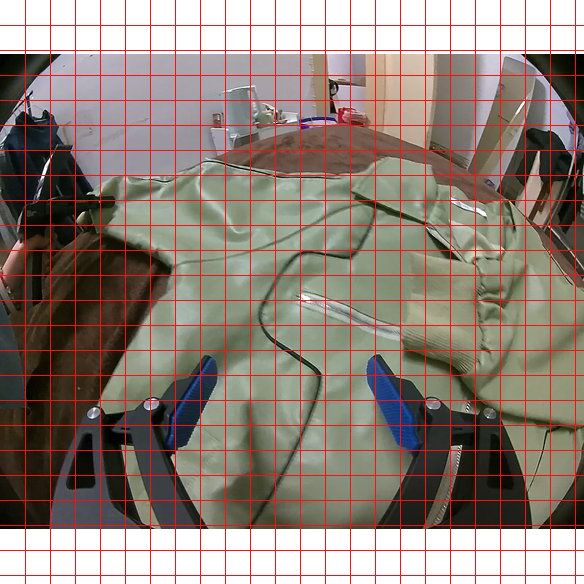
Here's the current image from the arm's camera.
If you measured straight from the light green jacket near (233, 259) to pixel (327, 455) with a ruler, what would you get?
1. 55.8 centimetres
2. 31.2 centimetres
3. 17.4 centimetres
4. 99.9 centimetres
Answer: 3
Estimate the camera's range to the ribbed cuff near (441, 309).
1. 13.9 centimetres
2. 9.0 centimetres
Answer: 1
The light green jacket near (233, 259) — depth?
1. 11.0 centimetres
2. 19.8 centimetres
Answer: 2
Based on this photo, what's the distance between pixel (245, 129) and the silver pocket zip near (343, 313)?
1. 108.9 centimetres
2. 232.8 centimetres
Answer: 1
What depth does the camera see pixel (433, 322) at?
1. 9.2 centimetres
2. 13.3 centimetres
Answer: 2
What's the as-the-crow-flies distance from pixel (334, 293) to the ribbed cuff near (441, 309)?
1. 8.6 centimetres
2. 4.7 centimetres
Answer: 1
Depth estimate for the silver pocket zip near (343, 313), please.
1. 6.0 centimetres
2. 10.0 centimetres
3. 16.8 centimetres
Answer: 3
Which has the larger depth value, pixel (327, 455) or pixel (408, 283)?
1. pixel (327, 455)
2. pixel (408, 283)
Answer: 2
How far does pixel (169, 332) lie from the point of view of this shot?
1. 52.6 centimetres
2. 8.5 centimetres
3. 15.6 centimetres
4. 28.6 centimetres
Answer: 3
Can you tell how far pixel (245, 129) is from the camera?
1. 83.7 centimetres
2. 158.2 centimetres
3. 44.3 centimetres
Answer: 1
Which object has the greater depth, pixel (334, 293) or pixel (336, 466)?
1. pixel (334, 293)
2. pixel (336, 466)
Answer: 1
